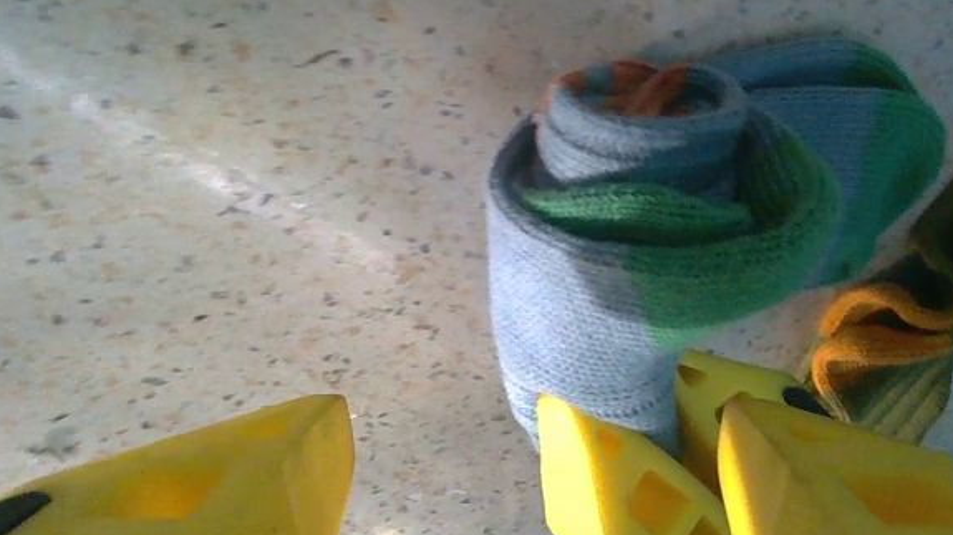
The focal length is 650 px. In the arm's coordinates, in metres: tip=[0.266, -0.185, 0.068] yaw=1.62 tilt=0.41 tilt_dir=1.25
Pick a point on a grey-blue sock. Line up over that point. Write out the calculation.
Grey-blue sock: pixel (650, 237)
Spot straight below the gripper: (432, 206)
Offset right in the image ~ 0.028 m
Offset up in the image ~ 0.016 m, after correcting for the viewing angle (in raw pixels, the point is below the landing spot)
Image right, in the arm's axes = (cos(yaw), sin(yaw)) = (cos(1.62), sin(1.62)) = (-0.049, 0.999)
Image up, in the arm's axes = (-sin(yaw), cos(yaw)) = (-0.999, -0.049)
Move = offset right * image right + offset up * image up = 0.028 * (-0.049, 0.999) + 0.016 * (-0.999, -0.049) = (-0.017, 0.027) m
New position = tip + move = (0.266, -0.185) + (-0.017, 0.027) = (0.249, -0.158) m
Distance to move = sqrt((-0.017)**2 + 0.027**2) = 0.032 m
Lined up before moving (within 0.02 m)? 0.032 >= 0.02, so no
